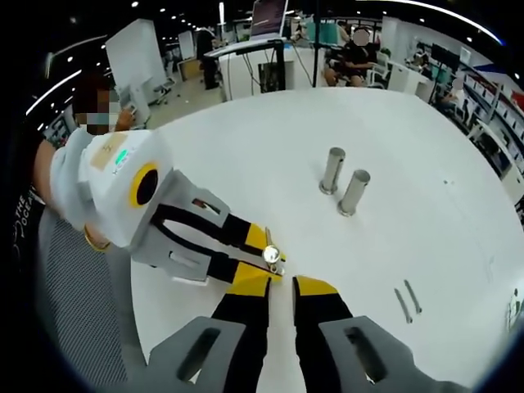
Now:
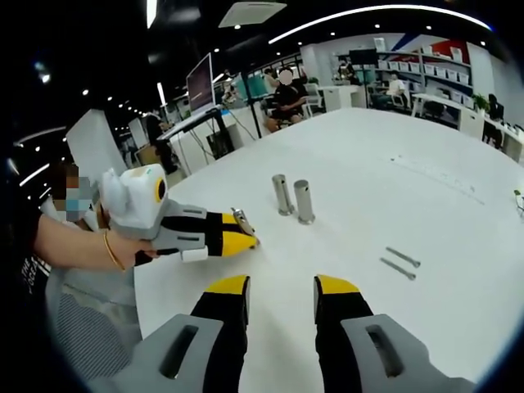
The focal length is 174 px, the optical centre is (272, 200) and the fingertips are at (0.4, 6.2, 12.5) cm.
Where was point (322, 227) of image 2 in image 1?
[358, 226]
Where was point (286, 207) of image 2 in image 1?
[330, 185]
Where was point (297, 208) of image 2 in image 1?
[343, 195]
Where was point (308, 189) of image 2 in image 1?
[366, 185]
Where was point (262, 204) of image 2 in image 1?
[304, 167]
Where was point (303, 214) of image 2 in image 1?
[346, 203]
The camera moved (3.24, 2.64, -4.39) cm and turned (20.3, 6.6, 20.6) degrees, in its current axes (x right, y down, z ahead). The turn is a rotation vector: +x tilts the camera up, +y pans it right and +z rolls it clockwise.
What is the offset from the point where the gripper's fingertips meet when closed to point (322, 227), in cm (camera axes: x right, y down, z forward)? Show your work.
Match in image 1: (358, 226)
Lens distortion: too large to triangulate
Depth by eye ~ 23.6 cm
Right of the camera ~ 7.0 cm
Down from the camera ~ 3.8 cm
Offset = (right, down, depth) - fingertips = (7.0, 3.8, 23.6) - (0.4, 6.2, 12.5) = (6.6, -2.4, 11.1) cm
If I closed now, would that point be between the fingertips? no
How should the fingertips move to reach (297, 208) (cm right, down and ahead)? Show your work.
Match in image 1: (343, 195)
Lens distortion: too large to triangulate
Depth by eye ~ 24.4 cm
Right of the camera = (x - centre x) * depth / focal length = (297 - 272) * 24.4 / 174 = 3.5 cm
Down from the camera = (y - centre y) * depth / focal length = (208 - 200) * 24.4 / 174 = 1.1 cm
Offset = (right, down, depth) - fingertips = (3.5, 1.1, 24.4) - (0.4, 6.2, 12.5) = (3.1, -5.1, 11.9) cm
If I closed now, would that point be between the fingertips? no
